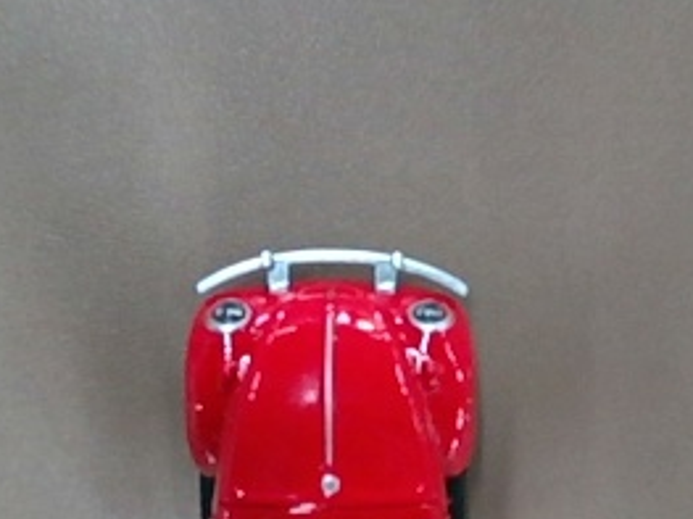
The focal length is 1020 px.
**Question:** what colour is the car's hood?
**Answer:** bright red

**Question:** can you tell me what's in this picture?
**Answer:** it shows the front part of a shiny toy car with a silver bumper, seen from above on a plain grey-brown surface.

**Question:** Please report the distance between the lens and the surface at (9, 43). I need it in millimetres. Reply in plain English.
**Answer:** Around 170 millimetres.

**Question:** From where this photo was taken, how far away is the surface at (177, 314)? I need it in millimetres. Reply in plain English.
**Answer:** The depth is 174 millimetres.

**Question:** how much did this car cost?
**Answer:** i can't tell its price from the photo.

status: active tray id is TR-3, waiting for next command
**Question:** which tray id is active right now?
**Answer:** the active tray id is TR-3.

